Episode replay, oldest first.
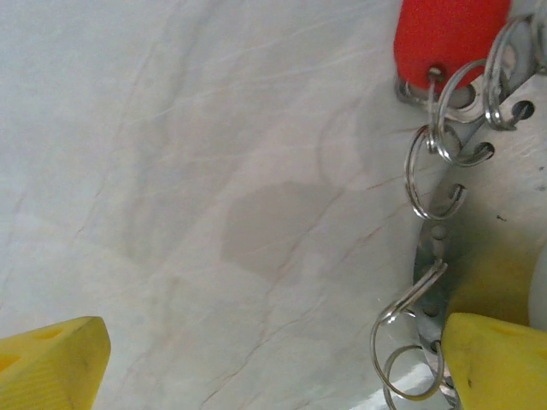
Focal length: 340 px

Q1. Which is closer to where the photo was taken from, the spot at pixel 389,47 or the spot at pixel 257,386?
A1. spot at pixel 389,47

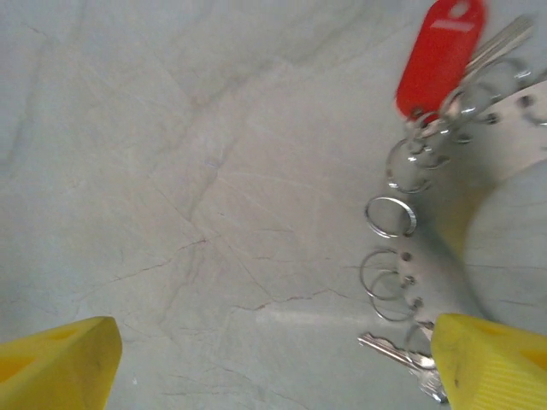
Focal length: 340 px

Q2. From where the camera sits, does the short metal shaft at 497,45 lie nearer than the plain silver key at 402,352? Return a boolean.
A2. true

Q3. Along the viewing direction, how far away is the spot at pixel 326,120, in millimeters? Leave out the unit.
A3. 160

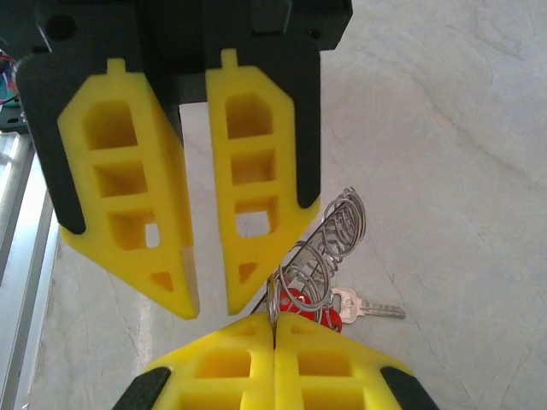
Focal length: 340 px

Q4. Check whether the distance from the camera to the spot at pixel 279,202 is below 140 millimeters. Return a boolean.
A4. true

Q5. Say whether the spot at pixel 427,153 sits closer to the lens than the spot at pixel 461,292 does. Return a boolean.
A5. false

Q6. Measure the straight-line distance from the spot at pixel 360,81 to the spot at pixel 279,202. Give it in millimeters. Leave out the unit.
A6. 308

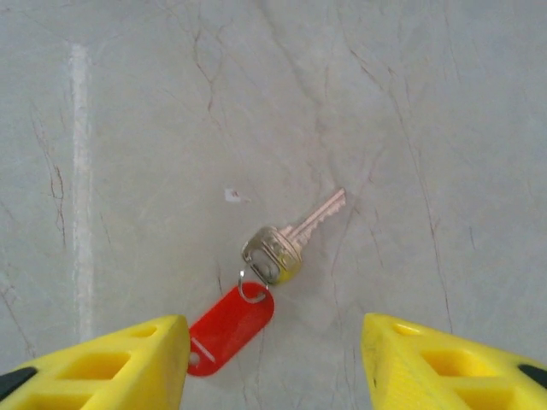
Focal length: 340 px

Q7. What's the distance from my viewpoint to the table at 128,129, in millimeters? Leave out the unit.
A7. 137

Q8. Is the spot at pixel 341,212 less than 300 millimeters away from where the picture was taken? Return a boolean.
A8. true

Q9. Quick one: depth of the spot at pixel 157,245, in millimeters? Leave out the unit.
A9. 139

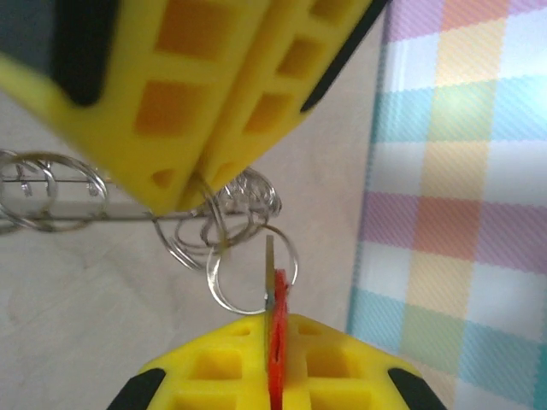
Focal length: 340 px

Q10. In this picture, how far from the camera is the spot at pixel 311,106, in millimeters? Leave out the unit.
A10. 73

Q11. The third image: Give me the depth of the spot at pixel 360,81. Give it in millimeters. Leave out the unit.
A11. 346

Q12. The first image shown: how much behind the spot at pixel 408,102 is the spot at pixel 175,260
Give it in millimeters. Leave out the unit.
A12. 39

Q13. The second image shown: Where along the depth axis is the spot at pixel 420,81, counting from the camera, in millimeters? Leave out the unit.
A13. 138

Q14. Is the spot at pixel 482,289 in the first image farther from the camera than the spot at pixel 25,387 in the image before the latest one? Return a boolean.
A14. true

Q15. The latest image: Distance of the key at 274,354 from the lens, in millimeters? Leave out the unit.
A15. 61

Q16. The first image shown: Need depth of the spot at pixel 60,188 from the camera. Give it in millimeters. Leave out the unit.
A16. 137

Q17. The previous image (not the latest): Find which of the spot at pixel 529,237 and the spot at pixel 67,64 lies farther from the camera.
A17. spot at pixel 529,237

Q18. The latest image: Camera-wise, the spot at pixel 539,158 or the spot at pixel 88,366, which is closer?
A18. spot at pixel 88,366

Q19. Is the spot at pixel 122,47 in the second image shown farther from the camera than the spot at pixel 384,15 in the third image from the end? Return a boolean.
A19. false

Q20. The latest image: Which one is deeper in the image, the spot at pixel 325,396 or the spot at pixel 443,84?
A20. spot at pixel 443,84

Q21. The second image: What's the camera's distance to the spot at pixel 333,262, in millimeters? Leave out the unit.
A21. 174

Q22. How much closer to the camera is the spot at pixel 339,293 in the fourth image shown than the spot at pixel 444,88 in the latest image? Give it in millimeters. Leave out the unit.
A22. 371

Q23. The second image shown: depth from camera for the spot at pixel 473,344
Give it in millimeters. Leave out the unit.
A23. 75

